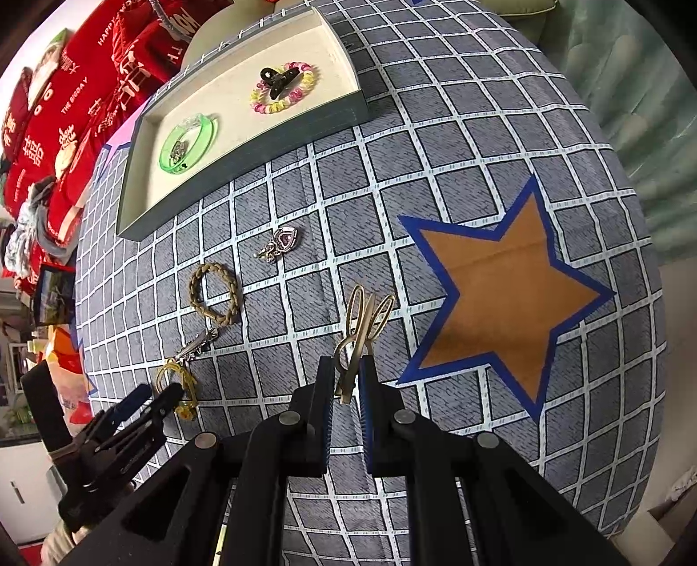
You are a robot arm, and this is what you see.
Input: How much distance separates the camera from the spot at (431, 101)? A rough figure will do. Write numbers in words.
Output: seventeen centimetres
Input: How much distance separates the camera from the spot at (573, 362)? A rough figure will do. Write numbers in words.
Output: thirteen centimetres
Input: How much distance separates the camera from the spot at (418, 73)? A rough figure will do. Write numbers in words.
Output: eighteen centimetres
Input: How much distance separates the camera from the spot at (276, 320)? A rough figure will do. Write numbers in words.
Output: eighteen centimetres
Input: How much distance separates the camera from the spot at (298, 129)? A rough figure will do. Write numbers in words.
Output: eighteen centimetres
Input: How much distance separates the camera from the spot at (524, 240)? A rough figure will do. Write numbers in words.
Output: fifteen centimetres
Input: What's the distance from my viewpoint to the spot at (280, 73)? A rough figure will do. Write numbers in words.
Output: twenty-two centimetres
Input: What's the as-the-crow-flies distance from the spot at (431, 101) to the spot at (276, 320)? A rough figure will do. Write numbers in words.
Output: twenty-one centimetres
